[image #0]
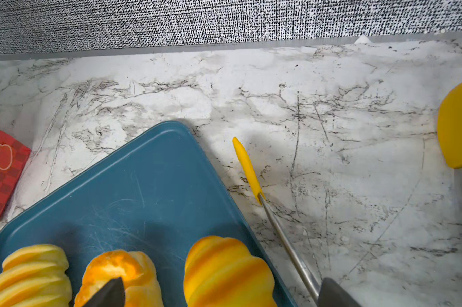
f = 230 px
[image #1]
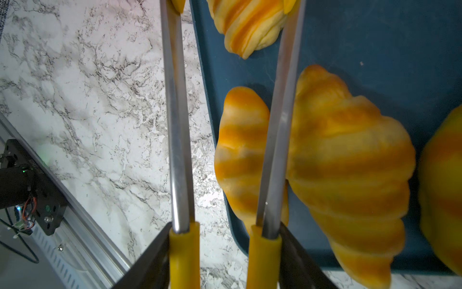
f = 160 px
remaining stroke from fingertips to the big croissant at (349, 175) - 0.5 inches
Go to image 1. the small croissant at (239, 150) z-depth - 5.1 inches
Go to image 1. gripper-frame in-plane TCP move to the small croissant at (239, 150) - right 0.4 inches and up 0.9 inches
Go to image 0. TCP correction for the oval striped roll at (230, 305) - right 0.2 inches and down 2.1 inches
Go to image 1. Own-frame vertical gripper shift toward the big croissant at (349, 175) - up
